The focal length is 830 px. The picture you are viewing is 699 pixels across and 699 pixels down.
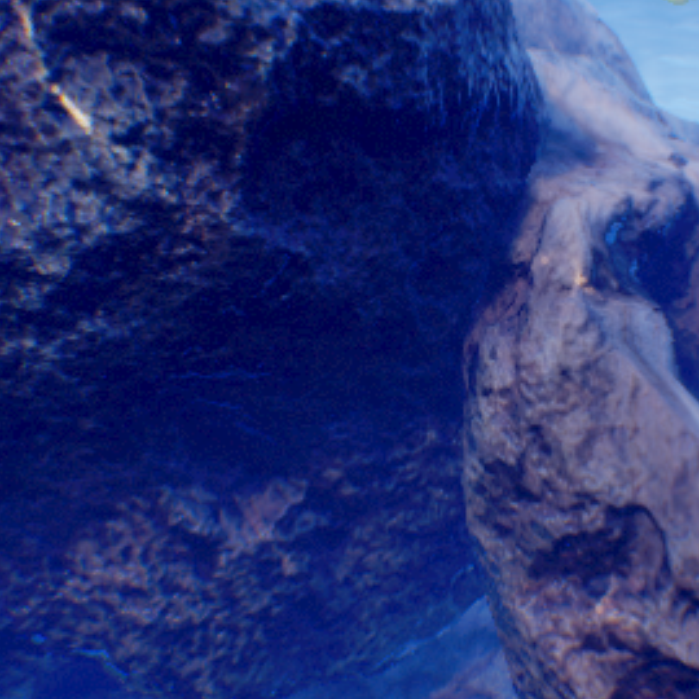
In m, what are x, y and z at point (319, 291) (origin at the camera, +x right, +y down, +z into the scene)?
(-0.12, -0.33, 4.54)

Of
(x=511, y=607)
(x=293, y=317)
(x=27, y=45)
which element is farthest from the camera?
(x=511, y=607)

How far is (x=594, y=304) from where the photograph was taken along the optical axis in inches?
182

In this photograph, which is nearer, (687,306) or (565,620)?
(565,620)

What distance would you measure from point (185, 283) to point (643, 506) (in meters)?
2.73

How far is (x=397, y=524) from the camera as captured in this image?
5.87 metres

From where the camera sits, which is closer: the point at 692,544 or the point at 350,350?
the point at 692,544

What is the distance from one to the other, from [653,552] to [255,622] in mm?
2642

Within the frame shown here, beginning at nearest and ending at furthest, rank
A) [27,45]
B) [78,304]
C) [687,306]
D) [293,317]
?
[27,45], [78,304], [293,317], [687,306]

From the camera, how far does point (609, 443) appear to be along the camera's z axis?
454 cm

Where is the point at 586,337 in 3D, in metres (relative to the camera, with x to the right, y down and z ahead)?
(1.35, -0.07, 4.51)

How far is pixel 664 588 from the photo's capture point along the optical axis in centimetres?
439

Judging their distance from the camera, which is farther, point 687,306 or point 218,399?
point 687,306

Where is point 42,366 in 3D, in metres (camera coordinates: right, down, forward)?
(-1.44, 0.06, 4.39)

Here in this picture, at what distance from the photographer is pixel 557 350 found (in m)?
4.58

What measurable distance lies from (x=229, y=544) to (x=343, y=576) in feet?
2.92

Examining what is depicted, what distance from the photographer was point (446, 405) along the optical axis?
18.6 feet

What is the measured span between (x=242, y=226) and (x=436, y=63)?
1.28 metres

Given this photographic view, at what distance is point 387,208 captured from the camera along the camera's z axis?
14.8ft

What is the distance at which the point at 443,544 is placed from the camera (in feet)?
20.2

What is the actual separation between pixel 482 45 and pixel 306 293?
1.67 meters

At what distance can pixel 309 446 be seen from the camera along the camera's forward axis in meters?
5.54

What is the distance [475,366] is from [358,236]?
114 cm
